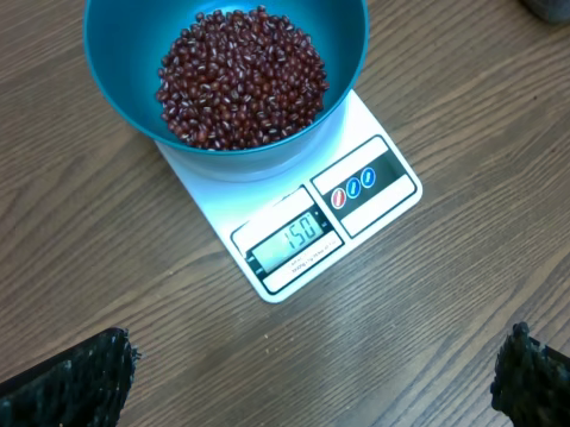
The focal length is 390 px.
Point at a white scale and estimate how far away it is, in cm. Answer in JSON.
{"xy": [292, 219], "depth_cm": 29.4}
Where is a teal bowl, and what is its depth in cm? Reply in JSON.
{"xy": [133, 27], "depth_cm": 26.0}
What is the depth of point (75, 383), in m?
0.07
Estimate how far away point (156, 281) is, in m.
0.30
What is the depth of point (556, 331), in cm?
30.8
